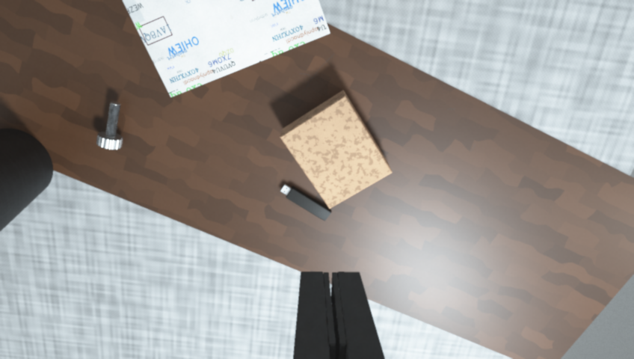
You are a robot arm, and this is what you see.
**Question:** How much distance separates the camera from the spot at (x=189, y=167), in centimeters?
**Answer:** 37.8 cm

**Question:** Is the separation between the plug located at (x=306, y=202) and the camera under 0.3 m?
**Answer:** no

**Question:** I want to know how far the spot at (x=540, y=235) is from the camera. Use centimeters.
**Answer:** 39.7 cm

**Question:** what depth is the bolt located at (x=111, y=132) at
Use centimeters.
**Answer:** 35.5 cm

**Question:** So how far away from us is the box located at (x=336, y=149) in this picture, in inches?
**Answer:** 13.4 in

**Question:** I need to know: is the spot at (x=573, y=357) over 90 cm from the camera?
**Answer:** yes

